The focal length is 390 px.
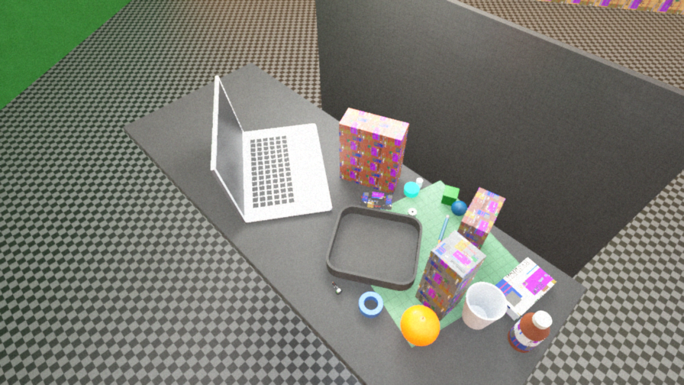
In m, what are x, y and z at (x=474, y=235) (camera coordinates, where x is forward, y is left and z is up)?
(0.813, -0.278, -0.091)

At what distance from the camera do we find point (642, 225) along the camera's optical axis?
2104mm

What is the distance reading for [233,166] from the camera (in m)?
0.989

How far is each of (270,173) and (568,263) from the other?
106.4 centimetres

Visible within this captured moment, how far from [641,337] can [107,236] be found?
2.658 m

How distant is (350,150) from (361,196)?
0.139 metres

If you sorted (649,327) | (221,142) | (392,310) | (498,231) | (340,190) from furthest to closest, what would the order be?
1. (649,327)
2. (340,190)
3. (498,231)
4. (221,142)
5. (392,310)

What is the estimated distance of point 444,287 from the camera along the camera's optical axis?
2.451 ft

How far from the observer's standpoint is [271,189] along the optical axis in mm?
1059

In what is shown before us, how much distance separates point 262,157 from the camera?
44.66 inches

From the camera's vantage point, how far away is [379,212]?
99.0cm

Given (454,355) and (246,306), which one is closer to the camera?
(454,355)

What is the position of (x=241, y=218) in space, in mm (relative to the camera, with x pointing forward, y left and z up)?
(980, 254, -67)

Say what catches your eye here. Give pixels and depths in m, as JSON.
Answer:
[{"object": "tray", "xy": [375, 247], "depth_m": 0.954}, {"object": "cube", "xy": [450, 195], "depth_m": 1.012}, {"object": "cap", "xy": [411, 189], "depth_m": 1.048}, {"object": "box", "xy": [372, 150], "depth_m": 0.964}]

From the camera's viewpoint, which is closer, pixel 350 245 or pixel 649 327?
pixel 350 245

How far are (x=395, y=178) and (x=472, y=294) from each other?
343 mm

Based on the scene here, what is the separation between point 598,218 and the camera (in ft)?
3.818

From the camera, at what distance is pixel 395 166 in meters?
0.974
